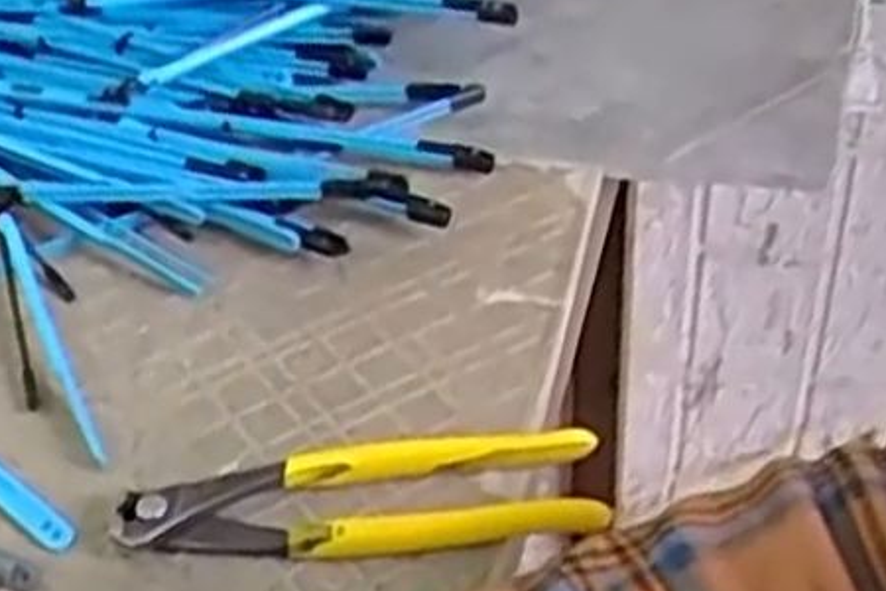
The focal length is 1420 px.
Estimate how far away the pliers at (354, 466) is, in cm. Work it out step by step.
Edge pixels: (111, 532), (593, 432)
True size across the line of sight ≈ 17.0 cm
Size in the image = √((593 − 111)² + (532 − 432)²) = 492 px
Distance = focal length × true size ÷ size in the image = 1420 × 17.0 ÷ 492 = 49.1 cm
